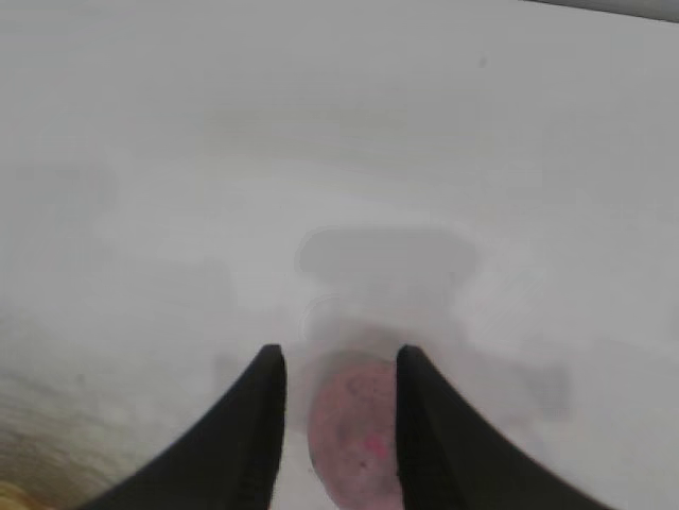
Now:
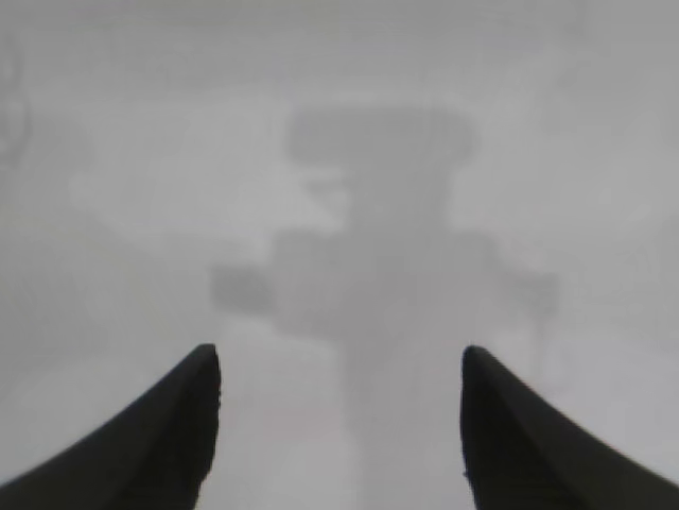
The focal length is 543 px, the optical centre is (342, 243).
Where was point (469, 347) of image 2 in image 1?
on the gripper
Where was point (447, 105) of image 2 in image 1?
out of view
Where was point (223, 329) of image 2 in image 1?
out of view
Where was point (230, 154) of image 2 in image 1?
out of view
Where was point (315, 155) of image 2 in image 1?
out of view
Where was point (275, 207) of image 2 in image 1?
out of view
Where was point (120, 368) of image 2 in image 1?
out of view
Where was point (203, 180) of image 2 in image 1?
out of view
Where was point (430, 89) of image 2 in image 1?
out of view
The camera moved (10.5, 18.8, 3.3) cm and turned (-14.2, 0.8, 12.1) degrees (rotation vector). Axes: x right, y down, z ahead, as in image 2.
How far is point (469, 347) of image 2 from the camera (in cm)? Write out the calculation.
In image 1: it moves with the camera, so can't triangulate
Depth ≈ 27.0 cm
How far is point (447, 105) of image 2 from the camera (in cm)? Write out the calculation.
In image 1: out of view, so can't triangulate
Depth ≈ 25.6 cm
